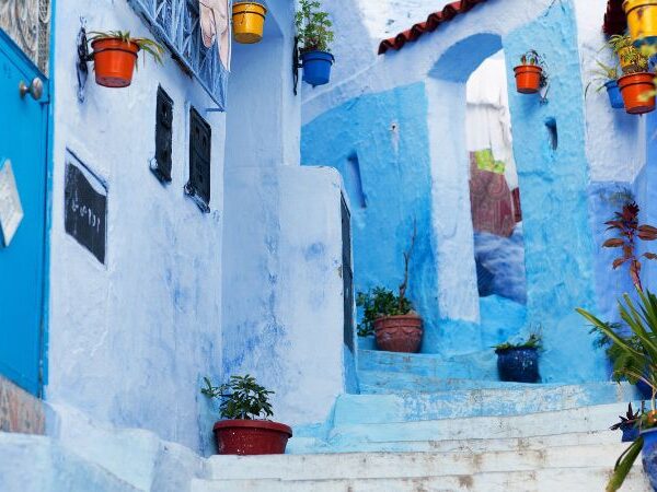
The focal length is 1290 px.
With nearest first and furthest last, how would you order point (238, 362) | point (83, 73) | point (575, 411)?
point (83, 73)
point (575, 411)
point (238, 362)

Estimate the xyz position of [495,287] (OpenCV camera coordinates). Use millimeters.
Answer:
(2102, 517, 16188)

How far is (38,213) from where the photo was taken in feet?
19.8

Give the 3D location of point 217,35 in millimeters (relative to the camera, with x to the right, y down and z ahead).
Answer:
(-768, -1456, 8883)

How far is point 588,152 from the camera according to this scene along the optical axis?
11.0 m

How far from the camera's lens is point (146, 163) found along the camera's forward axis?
7.70m

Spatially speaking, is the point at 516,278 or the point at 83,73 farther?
the point at 516,278

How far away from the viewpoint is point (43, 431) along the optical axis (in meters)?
5.73

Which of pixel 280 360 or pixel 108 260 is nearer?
pixel 108 260

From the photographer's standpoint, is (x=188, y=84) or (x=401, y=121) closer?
(x=188, y=84)

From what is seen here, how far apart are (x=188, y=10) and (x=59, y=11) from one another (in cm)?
219

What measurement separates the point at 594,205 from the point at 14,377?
21.2ft

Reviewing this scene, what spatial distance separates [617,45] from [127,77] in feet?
17.2

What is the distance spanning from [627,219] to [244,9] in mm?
3508

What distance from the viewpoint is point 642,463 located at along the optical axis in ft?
19.5

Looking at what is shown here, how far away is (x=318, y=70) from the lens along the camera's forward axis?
11.3 m

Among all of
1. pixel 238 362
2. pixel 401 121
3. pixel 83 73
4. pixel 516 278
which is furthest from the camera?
pixel 516 278

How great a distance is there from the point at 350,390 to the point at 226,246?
59.6 inches

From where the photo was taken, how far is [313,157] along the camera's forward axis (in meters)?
14.7

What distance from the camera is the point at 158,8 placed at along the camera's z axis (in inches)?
307

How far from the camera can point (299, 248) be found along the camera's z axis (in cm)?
1016

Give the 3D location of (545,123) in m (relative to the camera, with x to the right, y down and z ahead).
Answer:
(1.97, -1.12, 11.65)

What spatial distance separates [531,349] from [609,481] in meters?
5.31
